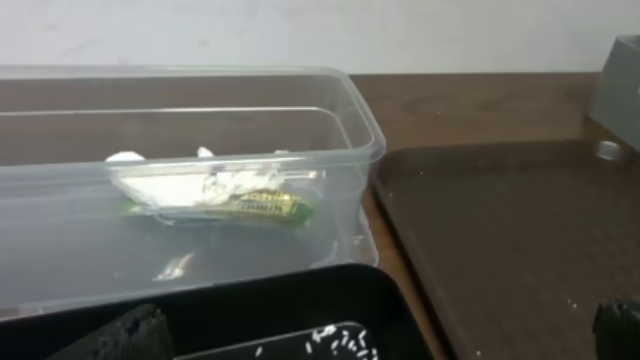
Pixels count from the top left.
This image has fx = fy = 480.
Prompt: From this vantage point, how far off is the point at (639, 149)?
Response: 492mm.

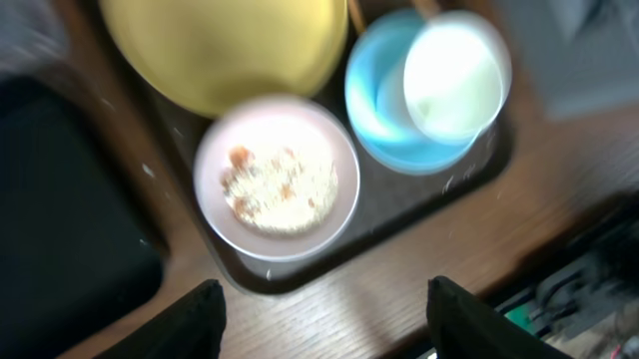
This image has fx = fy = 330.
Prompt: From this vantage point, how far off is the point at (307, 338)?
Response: 294mm.

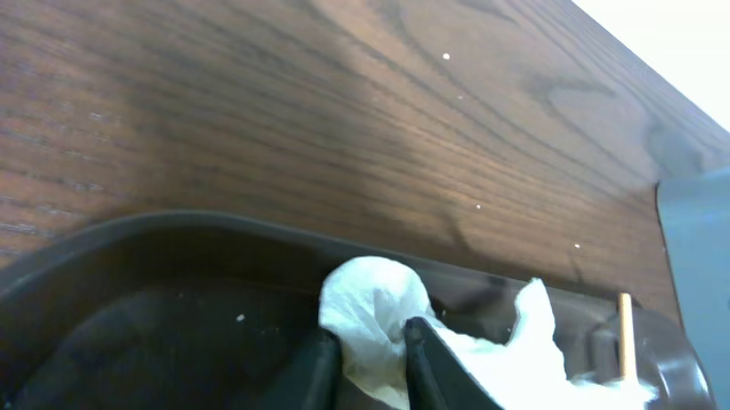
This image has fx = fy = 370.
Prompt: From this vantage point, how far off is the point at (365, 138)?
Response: 135mm.

